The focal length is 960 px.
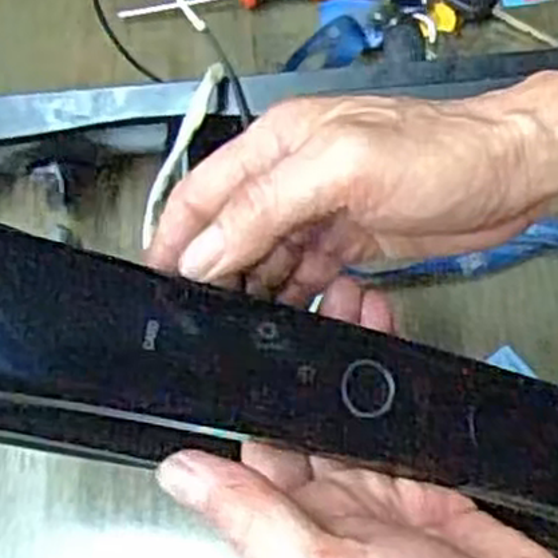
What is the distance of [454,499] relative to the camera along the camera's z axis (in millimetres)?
339

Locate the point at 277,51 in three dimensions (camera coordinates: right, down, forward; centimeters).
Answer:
(-0.1, -14.2, 58.5)

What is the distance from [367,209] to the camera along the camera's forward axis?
292 millimetres

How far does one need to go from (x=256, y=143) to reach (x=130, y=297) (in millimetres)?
66

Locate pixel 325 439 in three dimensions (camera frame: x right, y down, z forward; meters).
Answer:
(0.016, 0.053, 0.329)

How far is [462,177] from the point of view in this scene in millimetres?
292

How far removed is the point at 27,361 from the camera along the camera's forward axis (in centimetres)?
31.0

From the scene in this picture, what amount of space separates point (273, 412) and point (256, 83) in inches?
8.19

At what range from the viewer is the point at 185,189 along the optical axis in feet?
1.109

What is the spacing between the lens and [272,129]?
1.067 feet

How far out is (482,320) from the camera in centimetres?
50.3

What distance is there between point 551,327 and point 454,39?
7.10 inches

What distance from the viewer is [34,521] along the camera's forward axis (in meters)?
0.489

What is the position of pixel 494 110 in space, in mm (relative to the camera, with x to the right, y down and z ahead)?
(70, -55, 305)

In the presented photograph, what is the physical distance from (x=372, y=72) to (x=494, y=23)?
0.132 meters

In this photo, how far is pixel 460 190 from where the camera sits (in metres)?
0.295
